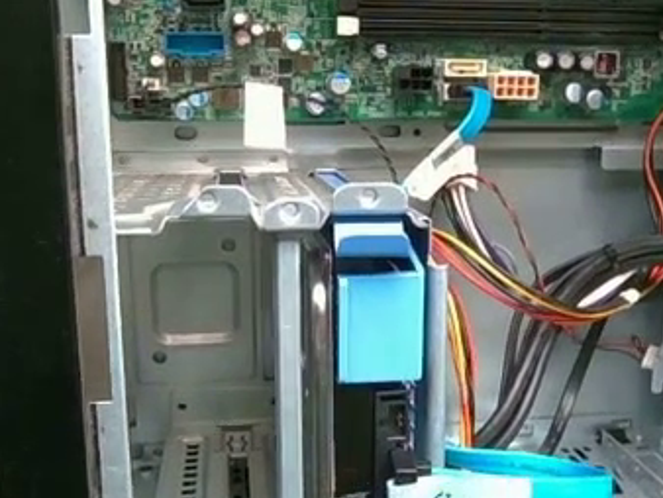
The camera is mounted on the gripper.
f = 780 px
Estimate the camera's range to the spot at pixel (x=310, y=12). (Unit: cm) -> about 30.2 cm
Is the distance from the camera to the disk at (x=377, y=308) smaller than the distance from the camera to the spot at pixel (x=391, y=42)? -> yes
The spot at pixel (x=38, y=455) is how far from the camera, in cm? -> about 16.0 cm
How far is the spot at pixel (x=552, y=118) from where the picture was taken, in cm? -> about 32.6 cm
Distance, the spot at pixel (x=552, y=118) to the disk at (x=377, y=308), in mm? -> about 179 mm
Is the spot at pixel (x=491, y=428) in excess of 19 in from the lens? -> no
